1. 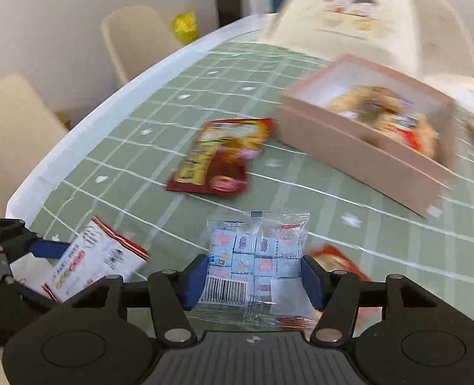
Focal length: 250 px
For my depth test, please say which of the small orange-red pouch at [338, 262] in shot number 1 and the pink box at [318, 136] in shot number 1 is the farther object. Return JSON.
{"value": "pink box"}
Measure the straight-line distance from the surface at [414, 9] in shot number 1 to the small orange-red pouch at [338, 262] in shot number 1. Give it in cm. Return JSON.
{"value_cm": 54.5}
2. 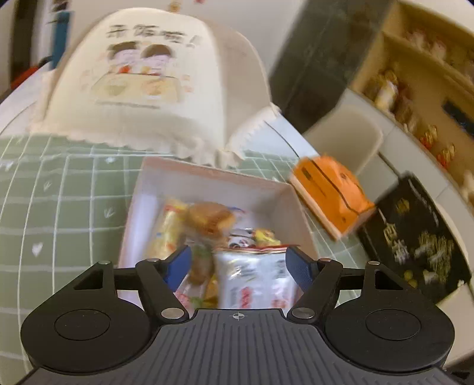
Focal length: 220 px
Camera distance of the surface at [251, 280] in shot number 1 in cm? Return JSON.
{"value_cm": 12.4}
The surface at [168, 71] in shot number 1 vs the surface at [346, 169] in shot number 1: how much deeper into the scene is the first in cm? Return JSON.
{"value_cm": 23.4}
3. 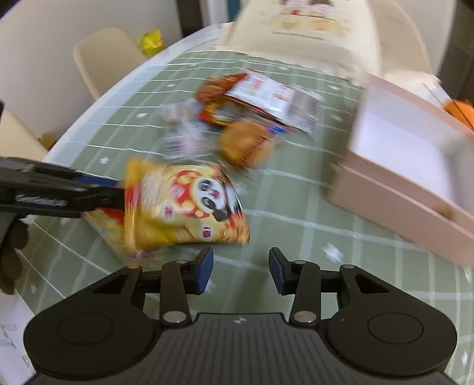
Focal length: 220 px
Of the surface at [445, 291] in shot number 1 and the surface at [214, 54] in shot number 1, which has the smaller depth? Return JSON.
{"value": "surface at [445, 291] in shot number 1"}
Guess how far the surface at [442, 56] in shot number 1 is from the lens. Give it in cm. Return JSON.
{"value_cm": 40.2}
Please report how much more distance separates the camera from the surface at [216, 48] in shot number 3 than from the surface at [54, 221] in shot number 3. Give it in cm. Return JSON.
{"value_cm": 22.6}
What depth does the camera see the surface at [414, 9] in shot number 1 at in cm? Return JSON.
{"value_cm": 33.1}
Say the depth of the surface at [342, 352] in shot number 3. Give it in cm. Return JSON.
{"value_cm": 3.9}
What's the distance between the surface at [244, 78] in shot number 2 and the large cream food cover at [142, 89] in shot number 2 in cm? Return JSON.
{"value_cm": 31.2}
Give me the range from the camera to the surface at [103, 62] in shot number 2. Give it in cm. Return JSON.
{"value_cm": 28.6}
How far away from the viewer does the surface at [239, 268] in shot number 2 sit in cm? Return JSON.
{"value_cm": 19.2}
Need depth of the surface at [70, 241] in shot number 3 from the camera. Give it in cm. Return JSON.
{"value_cm": 18.1}
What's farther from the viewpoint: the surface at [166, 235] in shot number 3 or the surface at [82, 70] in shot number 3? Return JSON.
{"value": "surface at [82, 70] in shot number 3"}
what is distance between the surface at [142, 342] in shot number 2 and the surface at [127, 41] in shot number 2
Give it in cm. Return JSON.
{"value_cm": 43.8}
